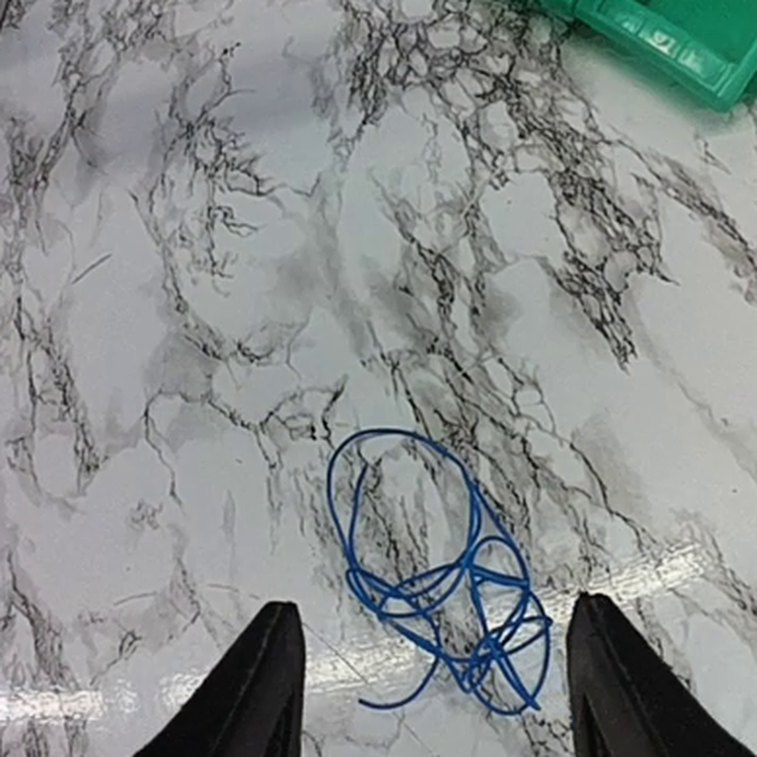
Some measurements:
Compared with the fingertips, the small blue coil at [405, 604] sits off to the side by 11mm to the left.
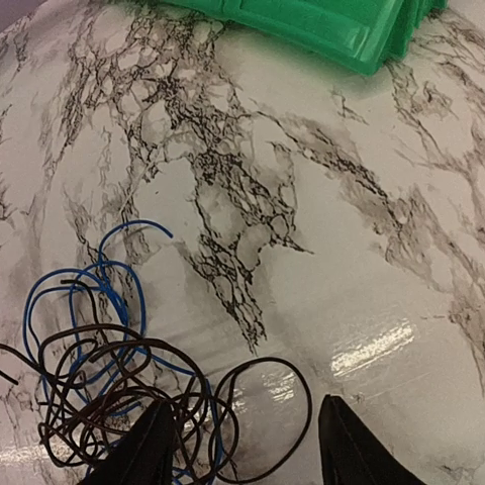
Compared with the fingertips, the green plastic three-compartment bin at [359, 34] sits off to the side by 66mm to the right.
